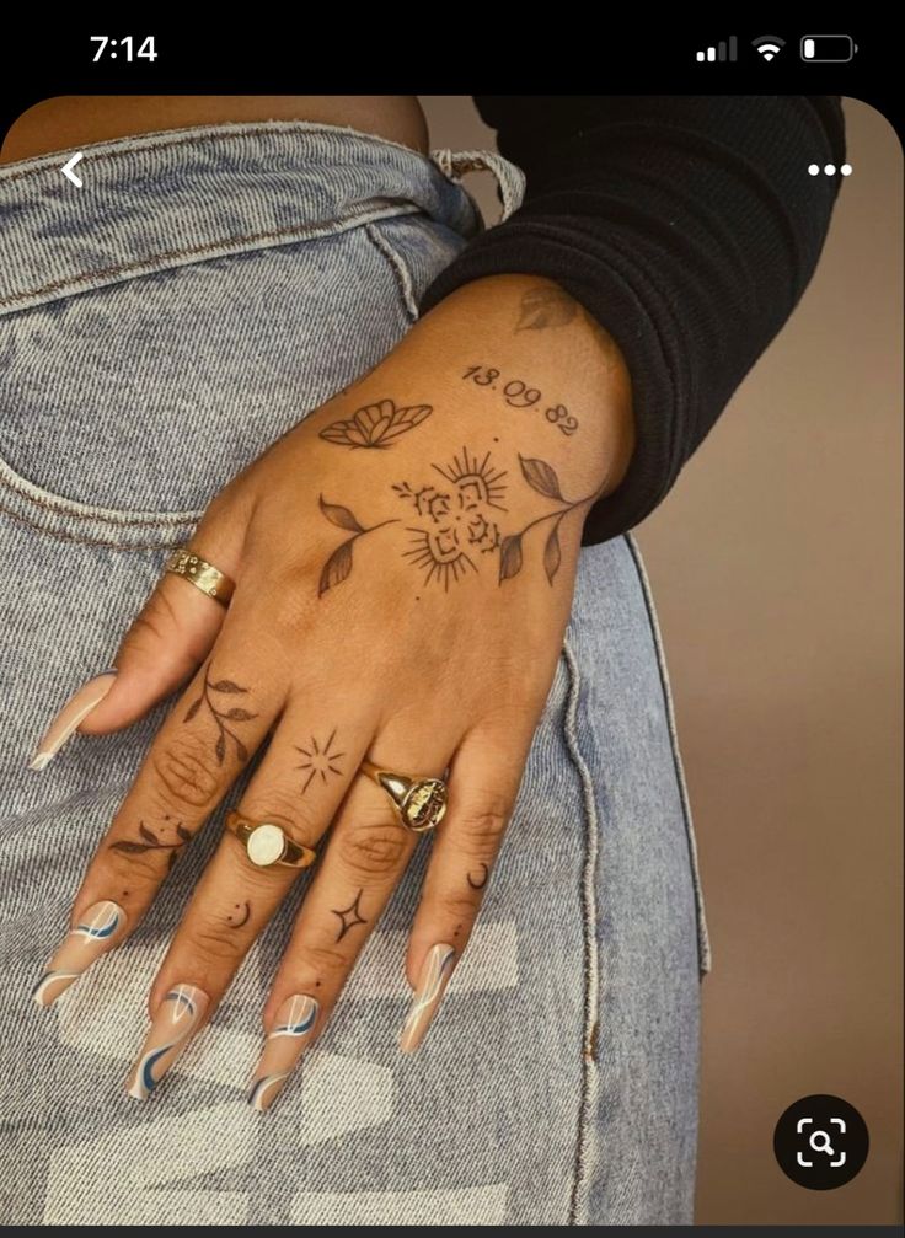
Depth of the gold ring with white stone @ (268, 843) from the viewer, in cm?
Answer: Approx. 31.3 centimetres
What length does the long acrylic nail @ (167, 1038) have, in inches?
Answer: Approx. 1.0 inches
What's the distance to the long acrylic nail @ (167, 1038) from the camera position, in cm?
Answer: Approx. 31.2 centimetres
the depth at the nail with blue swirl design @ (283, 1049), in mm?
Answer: Approx. 316 millimetres
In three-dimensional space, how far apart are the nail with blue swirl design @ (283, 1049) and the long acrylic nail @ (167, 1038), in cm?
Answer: Approx. 2.4 centimetres
